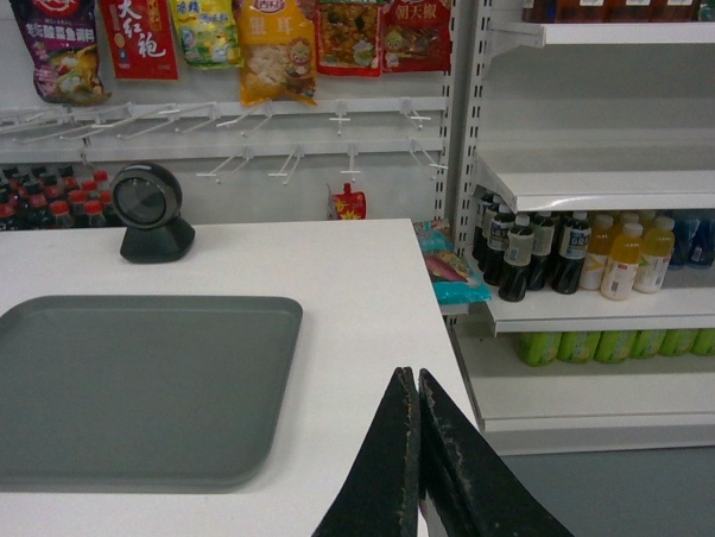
Q: I'd like the distance from the camera to point (x=601, y=273).
A) 52 centimetres
B) 161 centimetres
C) 76 centimetres
D) 110 centimetres
A: D
Q: I'd like the distance from the camera to point (x=45, y=86).
A) 240 centimetres
B) 159 centimetres
C) 105 centimetres
A: C
Q: I'd like the distance from the camera to point (x=589, y=301).
A) 111 centimetres
B) 222 centimetres
C) 445 centimetres
A: A
Q: I'd like the distance from the camera to point (x=388, y=187).
A) 63 centimetres
B) 124 centimetres
C) 244 centimetres
A: B
